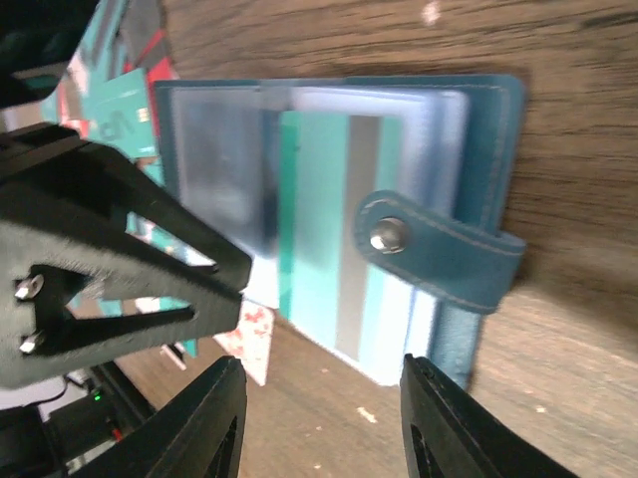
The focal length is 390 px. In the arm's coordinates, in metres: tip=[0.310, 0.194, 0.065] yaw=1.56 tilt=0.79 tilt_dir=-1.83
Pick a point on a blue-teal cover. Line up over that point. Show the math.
Blue-teal cover: at (493, 129)
Going straight down, the gripper lands at: (409, 326)
Gap right in the image ≈ 0.016 m
Gap up in the image ≈ 0.059 m
Image right, in the arm's axes = (cos(yaw), sin(yaw)) = (cos(1.56), sin(1.56)) = (0.011, 1.000)
Image up, in the arm's axes = (-sin(yaw), cos(yaw)) = (-1.000, 0.011)
Move = gap right × image right + gap up × image up = 0.016 × (0.011, 1.000) + 0.059 × (-1.000, 0.011) = (-0.059, 0.017) m
New position = tip + move = (0.310, 0.194) + (-0.059, 0.017) = (0.251, 0.211) m
Distance to move = √((-0.059)² + 0.017²) = 0.061 m
Lined up already (within 0.02 m)? 0.061 ≥ 0.02, so no
